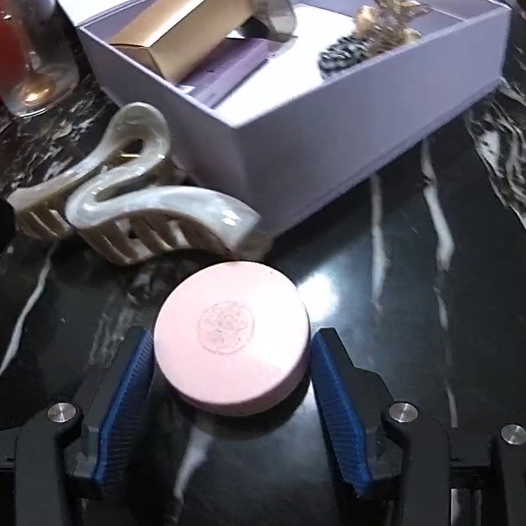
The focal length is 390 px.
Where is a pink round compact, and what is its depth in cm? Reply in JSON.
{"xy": [232, 330], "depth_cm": 11.6}
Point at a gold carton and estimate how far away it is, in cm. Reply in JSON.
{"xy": [193, 18], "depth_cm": 21.6}
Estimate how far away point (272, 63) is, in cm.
26.3
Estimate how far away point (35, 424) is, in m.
0.07
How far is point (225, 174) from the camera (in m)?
0.15
